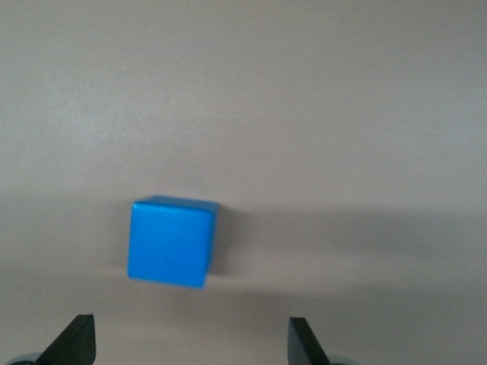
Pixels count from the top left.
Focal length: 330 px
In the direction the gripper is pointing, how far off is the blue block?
1.8in.
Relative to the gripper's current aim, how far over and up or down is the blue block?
Left: 0.6in, then up: 1.4in.
